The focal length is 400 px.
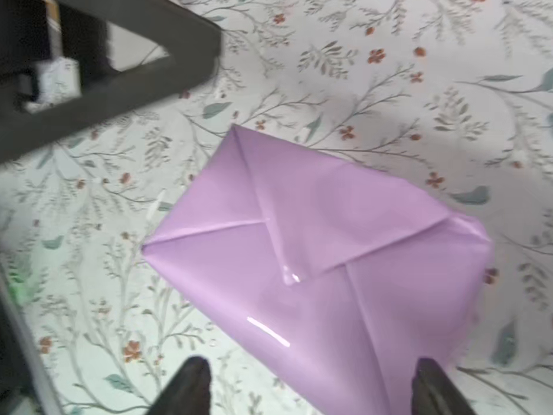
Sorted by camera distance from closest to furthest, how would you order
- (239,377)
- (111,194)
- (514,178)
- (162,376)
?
(514,178), (239,377), (162,376), (111,194)

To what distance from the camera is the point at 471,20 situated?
32.0 centimetres

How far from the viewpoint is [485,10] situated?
0.318 metres

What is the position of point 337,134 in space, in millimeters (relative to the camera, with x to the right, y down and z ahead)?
(54, -60, 336)

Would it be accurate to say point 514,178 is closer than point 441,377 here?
No

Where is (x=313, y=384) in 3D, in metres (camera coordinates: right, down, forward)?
(0.014, 0.057, 0.147)

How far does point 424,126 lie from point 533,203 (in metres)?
0.095

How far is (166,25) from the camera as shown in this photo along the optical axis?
0.353ft

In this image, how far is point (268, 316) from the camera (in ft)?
0.521

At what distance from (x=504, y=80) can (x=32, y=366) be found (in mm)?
453

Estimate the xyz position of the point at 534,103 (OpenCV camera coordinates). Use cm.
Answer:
(19.7, -7.4, 27.7)

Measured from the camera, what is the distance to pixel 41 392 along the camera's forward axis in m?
0.363

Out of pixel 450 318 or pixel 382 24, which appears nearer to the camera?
pixel 450 318

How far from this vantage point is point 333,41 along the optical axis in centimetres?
37.3

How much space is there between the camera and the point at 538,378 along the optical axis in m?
0.229

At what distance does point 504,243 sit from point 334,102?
176 millimetres

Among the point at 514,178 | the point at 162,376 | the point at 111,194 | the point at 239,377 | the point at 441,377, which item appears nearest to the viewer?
the point at 441,377

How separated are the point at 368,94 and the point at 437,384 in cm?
28.8

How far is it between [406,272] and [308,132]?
22.2 cm

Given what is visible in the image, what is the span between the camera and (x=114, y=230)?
39.7 centimetres

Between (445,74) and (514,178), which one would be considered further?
(445,74)

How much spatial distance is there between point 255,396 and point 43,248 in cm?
26.8

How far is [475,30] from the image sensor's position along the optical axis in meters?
0.315
